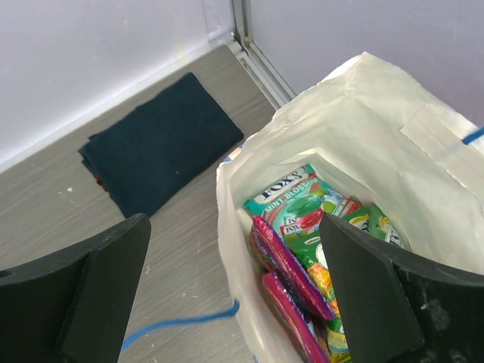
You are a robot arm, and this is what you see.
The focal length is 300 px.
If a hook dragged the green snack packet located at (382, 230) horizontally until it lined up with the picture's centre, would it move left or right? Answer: left
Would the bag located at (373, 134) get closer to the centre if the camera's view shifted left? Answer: no
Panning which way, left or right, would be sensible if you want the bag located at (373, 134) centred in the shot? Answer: right
